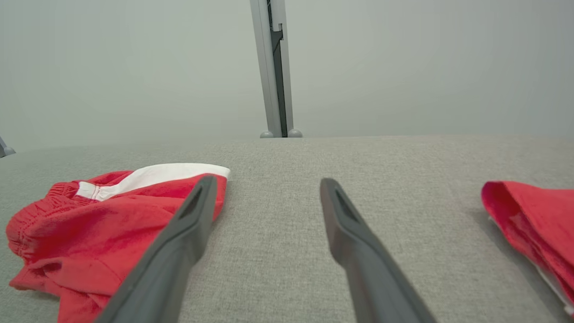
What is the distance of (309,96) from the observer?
669 mm

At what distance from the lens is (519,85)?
0.598 meters

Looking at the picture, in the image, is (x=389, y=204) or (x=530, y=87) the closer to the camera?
(x=389, y=204)

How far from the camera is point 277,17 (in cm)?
59.3

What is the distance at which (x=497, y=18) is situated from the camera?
54.6cm

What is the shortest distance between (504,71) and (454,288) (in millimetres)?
622

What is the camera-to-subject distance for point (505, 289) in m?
0.170

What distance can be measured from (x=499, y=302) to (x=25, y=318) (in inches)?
12.97

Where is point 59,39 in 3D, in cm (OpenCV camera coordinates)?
(-60.4, -32.7, 65.2)

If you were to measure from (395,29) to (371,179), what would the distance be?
443 millimetres

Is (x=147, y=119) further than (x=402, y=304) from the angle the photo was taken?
Yes

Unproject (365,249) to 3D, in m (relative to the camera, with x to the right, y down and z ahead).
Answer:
(0.022, 0.025, 0.074)

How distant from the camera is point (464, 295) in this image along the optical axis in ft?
0.549

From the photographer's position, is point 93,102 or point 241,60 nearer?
point 241,60

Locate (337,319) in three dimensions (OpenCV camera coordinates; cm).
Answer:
(3.2, 9.8, 16.0)

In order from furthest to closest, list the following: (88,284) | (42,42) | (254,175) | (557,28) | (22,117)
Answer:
(22,117), (42,42), (557,28), (254,175), (88,284)

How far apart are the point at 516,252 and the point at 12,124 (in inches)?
50.00

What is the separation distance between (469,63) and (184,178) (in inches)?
25.44

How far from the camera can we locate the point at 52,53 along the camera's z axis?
0.672m

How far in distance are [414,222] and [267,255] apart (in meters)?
0.127

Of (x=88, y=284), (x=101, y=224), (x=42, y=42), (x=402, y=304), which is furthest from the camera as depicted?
(x=42, y=42)

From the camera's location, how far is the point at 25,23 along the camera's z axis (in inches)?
25.16

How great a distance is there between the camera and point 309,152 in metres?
0.357
